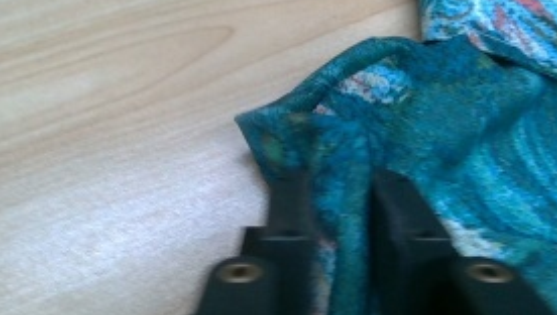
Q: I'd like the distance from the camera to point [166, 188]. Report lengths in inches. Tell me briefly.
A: From the viewpoint of this photo, point [166, 188] is 4.6 in away.
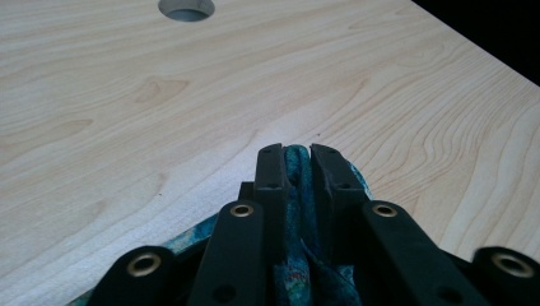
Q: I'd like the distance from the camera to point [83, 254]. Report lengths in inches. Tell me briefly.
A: From the viewpoint of this photo, point [83, 254] is 5.1 in away.
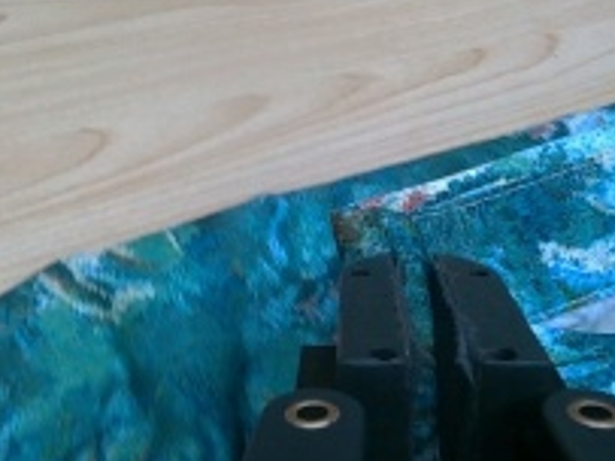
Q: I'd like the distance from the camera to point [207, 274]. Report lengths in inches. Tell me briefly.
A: From the viewpoint of this photo, point [207, 274] is 6.1 in away.
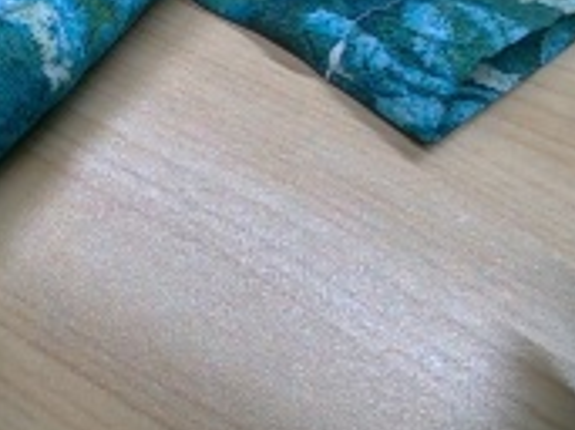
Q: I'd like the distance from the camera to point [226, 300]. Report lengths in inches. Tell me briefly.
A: From the viewpoint of this photo, point [226, 300] is 4.1 in away.
